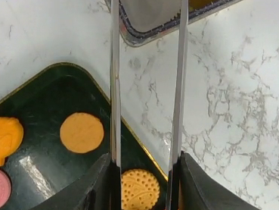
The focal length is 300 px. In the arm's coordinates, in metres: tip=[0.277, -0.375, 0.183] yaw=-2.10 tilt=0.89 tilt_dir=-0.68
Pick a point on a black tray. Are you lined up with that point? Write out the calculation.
Black tray: pixel (47, 160)
Spot straight below the gripper: (120, 141)
Error right in the image ≈ -0.075 m
Error up in the image ≈ -0.018 m
Image right, in the arm's axes = (cos(yaw), sin(yaw)) = (cos(-2.10), sin(-2.10)) = (-0.505, -0.863)
Image up, in the arm's axes = (-sin(yaw), cos(yaw)) = (0.863, -0.505)
Move = error right * image right + error up * image up = -0.075 * (-0.505, -0.863) + (-0.018) * (0.863, -0.505) = (0.022, 0.074) m
Target = tip + move = (0.277, -0.375) + (0.022, 0.074) = (0.299, -0.301) m
Distance to move = sqrt(0.022^2 + 0.074^2) = 0.077 m
Lined up (within 0.02 m)? 0.077 >= 0.02, so no
